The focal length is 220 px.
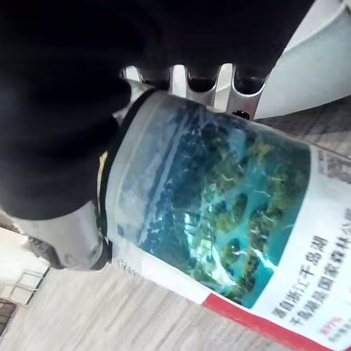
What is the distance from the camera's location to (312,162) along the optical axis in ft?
0.255

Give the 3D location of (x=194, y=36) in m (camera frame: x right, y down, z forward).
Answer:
(0.004, -0.034, 0.055)

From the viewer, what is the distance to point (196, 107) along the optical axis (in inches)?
3.38

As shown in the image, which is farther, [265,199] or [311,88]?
[311,88]

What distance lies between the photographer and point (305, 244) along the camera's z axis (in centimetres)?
6.6

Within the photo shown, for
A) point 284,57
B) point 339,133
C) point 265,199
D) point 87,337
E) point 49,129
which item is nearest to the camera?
point 49,129

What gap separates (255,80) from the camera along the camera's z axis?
96 millimetres

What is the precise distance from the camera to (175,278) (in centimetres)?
8.1

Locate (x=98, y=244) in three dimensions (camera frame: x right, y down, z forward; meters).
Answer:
(-0.029, 0.026, 0.082)

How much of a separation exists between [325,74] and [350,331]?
435 mm

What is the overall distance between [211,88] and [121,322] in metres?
1.214

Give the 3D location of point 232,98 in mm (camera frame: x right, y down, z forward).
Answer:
(29, -39, 116)

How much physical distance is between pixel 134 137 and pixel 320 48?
395mm

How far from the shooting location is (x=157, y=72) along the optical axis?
8.4 centimetres

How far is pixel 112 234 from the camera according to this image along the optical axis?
8.4cm

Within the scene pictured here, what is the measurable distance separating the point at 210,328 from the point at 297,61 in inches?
25.59

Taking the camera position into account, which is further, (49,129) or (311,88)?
(311,88)

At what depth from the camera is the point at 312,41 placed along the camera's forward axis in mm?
339

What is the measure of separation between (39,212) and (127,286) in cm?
128.7

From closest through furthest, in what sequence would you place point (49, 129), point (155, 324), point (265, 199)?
point (49, 129), point (265, 199), point (155, 324)

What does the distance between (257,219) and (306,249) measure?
16 mm

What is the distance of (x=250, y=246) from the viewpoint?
0.230 feet
